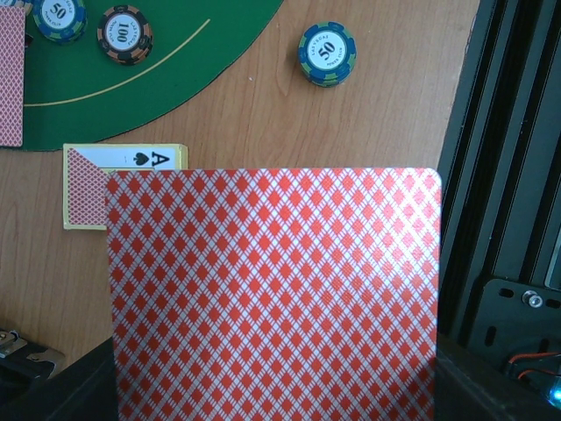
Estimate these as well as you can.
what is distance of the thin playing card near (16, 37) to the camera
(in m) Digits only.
0.257
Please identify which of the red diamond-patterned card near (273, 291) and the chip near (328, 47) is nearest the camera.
red diamond-patterned card
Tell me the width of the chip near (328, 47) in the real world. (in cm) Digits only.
4.0
